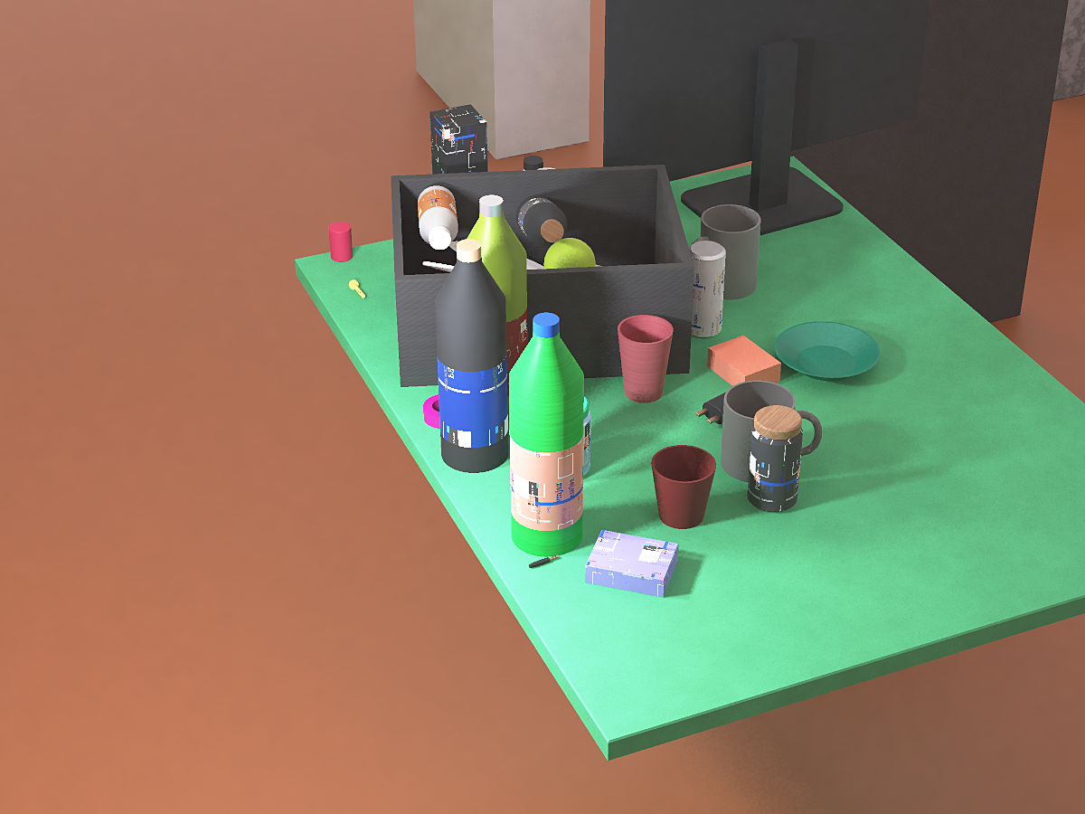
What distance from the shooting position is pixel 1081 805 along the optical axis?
3024mm

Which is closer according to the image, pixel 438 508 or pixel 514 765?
pixel 514 765

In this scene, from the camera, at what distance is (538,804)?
119.31 inches

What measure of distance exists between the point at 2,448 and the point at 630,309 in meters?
1.669

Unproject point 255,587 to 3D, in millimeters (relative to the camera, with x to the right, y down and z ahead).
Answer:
(-507, 319, 3470)

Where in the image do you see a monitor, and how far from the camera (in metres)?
(755, 90), 3.000 metres

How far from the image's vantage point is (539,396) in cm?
225.7

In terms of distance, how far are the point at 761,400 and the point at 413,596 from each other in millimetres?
1094

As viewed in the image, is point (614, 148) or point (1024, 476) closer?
point (1024, 476)

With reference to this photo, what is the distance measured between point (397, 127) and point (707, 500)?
2753mm

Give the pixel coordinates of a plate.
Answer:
(827, 350)

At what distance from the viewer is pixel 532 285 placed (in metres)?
2.624

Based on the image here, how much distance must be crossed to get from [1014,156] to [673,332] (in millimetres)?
1554

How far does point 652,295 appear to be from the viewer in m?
2.648

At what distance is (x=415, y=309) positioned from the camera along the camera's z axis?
263.0 centimetres

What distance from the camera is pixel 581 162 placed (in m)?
4.826

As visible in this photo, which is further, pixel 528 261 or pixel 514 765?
pixel 514 765

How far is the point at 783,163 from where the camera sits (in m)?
3.065

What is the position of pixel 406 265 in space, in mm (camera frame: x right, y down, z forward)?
(-202, -210, 2922)
